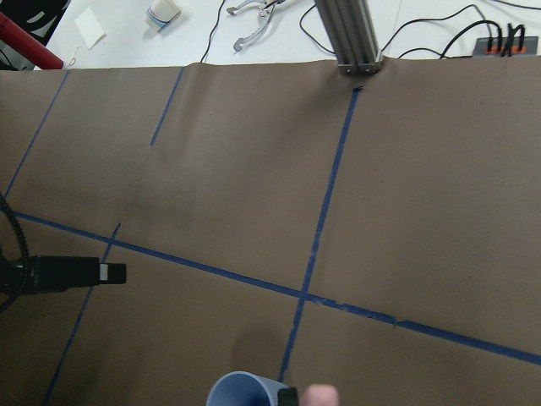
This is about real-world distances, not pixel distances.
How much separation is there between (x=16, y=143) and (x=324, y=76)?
2.699 feet

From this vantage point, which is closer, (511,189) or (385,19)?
(511,189)

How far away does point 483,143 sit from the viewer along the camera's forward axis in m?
0.527

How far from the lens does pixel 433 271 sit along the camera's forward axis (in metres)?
0.493

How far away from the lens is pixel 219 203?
670 mm

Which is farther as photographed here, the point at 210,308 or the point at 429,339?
the point at 210,308

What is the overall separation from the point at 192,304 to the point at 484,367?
0.407 meters

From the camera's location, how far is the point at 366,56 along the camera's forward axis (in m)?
0.610

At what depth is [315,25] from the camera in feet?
2.855

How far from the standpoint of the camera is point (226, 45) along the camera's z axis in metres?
0.972

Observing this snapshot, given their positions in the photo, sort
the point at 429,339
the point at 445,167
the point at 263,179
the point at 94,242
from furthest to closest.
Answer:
1. the point at 94,242
2. the point at 263,179
3. the point at 445,167
4. the point at 429,339

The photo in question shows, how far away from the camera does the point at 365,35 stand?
1.879 feet

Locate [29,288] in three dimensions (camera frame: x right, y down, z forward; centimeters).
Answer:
(-21.3, 7.7, 34.3)

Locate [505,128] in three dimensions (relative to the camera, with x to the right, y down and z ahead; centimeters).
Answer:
(31.4, -9.7, 52.2)

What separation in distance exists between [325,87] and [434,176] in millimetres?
247

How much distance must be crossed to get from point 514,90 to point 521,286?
27.0 centimetres

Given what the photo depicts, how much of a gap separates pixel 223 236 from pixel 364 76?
0.351 metres

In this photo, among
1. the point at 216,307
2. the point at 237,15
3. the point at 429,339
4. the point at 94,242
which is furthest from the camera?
the point at 237,15

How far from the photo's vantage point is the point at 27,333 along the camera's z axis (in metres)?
0.740

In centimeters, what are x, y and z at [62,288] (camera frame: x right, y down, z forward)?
(-19.2, 8.0, 36.0)

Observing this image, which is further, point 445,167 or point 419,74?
point 419,74

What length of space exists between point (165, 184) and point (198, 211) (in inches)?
4.08

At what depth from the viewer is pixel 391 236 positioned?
531 millimetres
